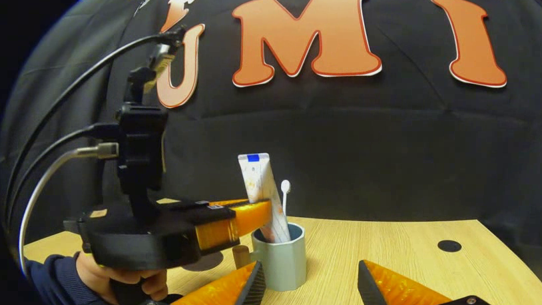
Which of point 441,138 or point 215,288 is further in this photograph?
point 441,138

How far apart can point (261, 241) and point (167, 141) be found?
0.611m

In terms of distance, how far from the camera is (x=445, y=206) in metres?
0.365

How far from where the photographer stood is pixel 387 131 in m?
0.396

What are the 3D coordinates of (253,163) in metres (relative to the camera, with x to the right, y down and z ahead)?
(-0.019, 0.013, 0.227)

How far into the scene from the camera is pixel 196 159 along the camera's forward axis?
65.6cm

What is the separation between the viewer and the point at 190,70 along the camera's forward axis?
1.890ft

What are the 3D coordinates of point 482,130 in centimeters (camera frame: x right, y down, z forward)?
(44.1, -7.5, 28.4)

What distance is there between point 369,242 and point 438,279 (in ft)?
0.578

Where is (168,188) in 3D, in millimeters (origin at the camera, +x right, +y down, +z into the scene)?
(-416, 148, 778)

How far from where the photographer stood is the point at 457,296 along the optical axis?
0.444 ft

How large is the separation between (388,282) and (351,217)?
42.8cm

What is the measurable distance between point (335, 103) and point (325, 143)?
10.4cm

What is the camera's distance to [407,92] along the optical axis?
355 mm

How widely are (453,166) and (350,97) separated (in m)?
0.291

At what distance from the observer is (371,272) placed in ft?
0.342

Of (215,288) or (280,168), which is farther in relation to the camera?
(280,168)

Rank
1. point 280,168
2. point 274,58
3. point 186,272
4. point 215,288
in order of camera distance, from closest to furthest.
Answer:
point 215,288 < point 186,272 < point 274,58 < point 280,168

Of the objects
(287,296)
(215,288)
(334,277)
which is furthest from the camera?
(334,277)

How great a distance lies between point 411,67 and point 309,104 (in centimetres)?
24.2

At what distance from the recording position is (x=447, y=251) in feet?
0.821

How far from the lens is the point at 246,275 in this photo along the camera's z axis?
0.397 feet

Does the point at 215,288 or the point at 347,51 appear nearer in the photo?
the point at 215,288
